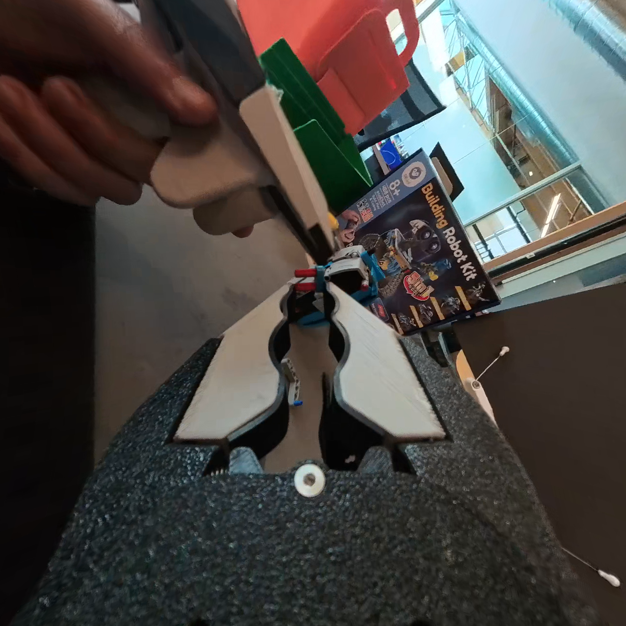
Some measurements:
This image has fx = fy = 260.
The Euclidean distance from the kit box at <423, 257> to the spot at pixel <608, 521> measures 45.1 centimetres.
From the camera's viewpoint, the farther of the spot at pixel <369, 298> and the kit box at <423, 257> is the kit box at <423, 257>.
In this image, the depth of the spot at pixel <522, 93> is roughly 339.4 centimetres.
Out of the spot at pixel <219, 416> and the spot at pixel <351, 254>, the one further from the camera is the spot at pixel <351, 254>.
As for the spot at pixel <608, 521> and the spot at pixel <444, 93>, the farther away is the spot at pixel <444, 93>.
The estimated depth of the spot at pixel <399, 499> from the camera is 4.9 centimetres.
